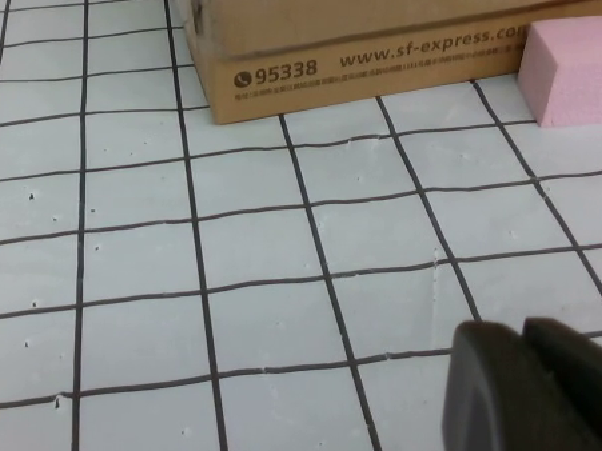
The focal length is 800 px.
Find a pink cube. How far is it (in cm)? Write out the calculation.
Pixel: (578, 71)
Edge pixels: (569, 17), (575, 125)
Size in the image = sqrt((575 - 569)**2 + (125 - 17)**2) = 108 px
Real size ~ 5.0 cm
Depth = focal length * real size / size in the image = 800 * 5.0 / 108 = 37.0 cm
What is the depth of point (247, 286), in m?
0.33
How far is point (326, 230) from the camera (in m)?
0.34
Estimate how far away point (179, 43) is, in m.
0.46
